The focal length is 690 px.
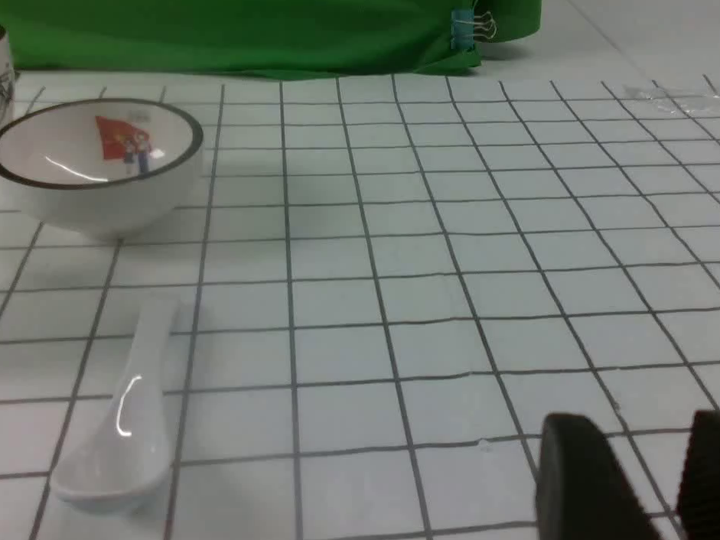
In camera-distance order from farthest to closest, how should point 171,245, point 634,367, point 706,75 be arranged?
point 706,75 → point 171,245 → point 634,367

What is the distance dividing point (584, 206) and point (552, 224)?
0.038 metres

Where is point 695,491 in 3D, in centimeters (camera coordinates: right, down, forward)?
(5.4, 3.6, 10.9)

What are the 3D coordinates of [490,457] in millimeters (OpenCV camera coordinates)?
(55, 79, 289)

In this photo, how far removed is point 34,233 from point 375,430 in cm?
24.5

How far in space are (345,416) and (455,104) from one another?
365 millimetres

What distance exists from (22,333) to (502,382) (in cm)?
23.2

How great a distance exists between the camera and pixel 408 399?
1.032 feet

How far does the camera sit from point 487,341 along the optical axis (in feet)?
1.141

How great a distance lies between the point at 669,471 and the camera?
0.933ft

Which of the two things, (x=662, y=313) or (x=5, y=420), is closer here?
(x=5, y=420)

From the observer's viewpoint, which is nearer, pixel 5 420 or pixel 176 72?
pixel 5 420

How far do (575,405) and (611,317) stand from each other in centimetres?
7.4

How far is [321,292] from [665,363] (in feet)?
0.590

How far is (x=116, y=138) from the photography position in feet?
1.474

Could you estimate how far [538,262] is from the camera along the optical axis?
0.406 metres

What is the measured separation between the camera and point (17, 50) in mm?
609

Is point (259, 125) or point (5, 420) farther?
point (259, 125)

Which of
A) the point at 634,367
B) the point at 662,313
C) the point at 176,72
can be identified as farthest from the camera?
the point at 176,72

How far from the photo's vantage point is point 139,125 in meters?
0.446

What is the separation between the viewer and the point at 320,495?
0.893 ft

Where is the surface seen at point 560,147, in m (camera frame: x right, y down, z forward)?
(0.155, -0.095, 0.532)

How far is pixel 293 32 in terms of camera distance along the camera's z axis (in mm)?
615
